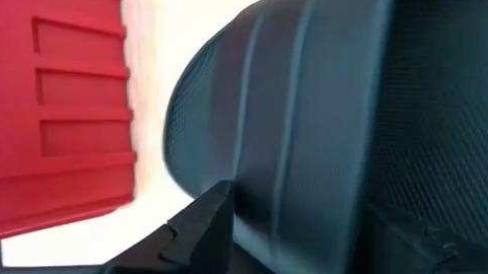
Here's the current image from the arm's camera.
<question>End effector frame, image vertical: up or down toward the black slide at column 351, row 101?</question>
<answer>up</answer>
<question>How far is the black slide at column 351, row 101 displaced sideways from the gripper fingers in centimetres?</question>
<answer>right by 1.5 centimetres</answer>
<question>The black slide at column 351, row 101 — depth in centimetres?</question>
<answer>8.3 centimetres</answer>
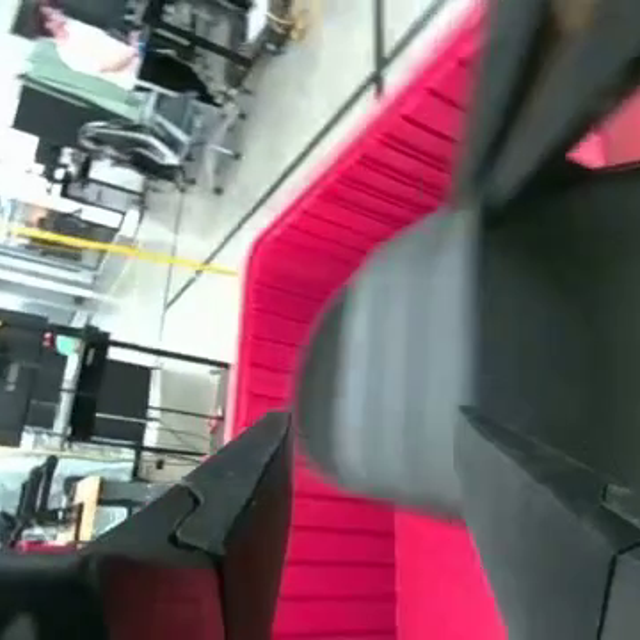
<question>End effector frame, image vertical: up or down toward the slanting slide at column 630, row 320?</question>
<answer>up</answer>
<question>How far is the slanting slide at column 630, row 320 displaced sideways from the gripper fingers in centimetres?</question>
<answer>right by 6.4 centimetres</answer>
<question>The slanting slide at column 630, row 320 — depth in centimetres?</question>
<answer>13.5 centimetres</answer>
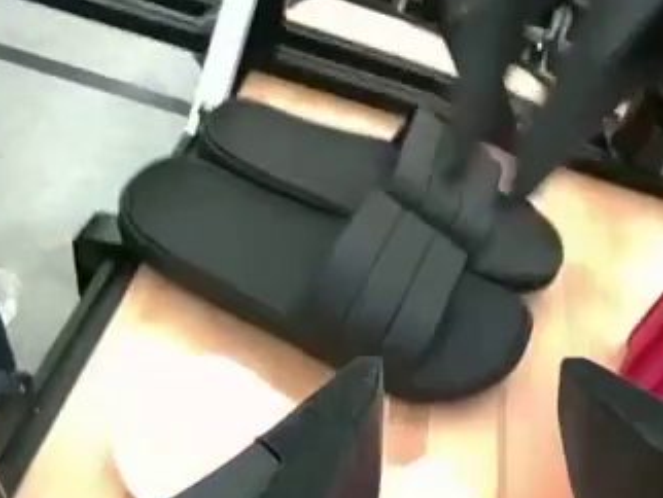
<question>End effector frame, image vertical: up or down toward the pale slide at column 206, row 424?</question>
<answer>down</answer>
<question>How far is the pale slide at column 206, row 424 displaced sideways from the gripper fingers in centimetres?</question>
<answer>left by 10.9 centimetres</answer>
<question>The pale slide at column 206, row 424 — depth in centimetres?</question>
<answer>33.0 centimetres</answer>
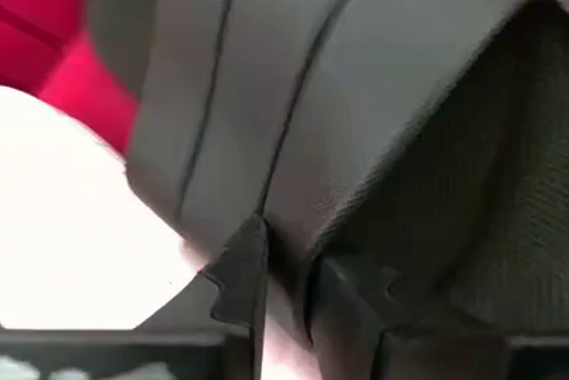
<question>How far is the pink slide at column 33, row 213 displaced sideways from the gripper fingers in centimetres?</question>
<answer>left by 8.9 centimetres</answer>
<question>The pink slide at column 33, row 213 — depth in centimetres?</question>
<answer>16.8 centimetres</answer>
